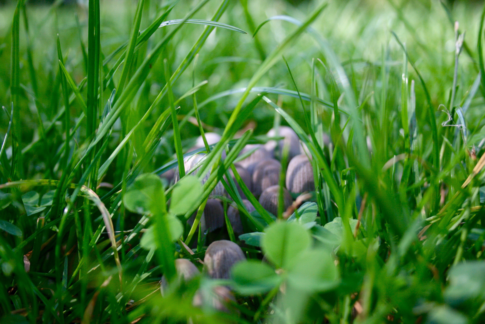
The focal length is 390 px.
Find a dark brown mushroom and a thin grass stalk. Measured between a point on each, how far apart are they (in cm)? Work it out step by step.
Dark brown mushroom: at (222, 258), depth: about 15.1 cm
Thin grass stalk: at (174, 122), depth: about 15.7 cm
Difference in the image plane: about 5.7 cm
Depth difference = 15.7 - 15.1 = 0.6 cm
Straight-line distance = sqrt(difference in the image plane^2 + depth difference^2) = sqrt(5.7^2 + 0.6^2) = 5.7 cm
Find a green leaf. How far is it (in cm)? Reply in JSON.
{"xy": [314, 271], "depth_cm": 11.9}
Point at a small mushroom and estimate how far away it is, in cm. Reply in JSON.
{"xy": [191, 166], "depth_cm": 19.3}
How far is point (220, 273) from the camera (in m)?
0.150
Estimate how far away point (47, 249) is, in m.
0.178
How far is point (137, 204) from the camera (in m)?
0.147
